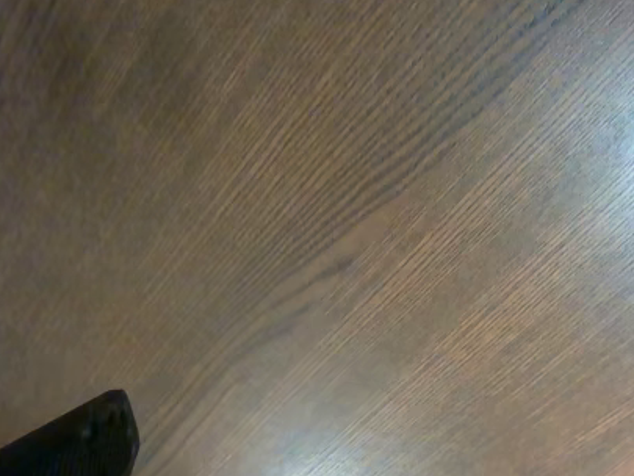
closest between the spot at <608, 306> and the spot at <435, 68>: spot at <435, 68>
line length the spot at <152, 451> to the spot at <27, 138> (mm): 201
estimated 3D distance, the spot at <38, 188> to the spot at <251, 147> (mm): 110
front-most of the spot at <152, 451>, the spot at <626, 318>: spot at <626, 318>
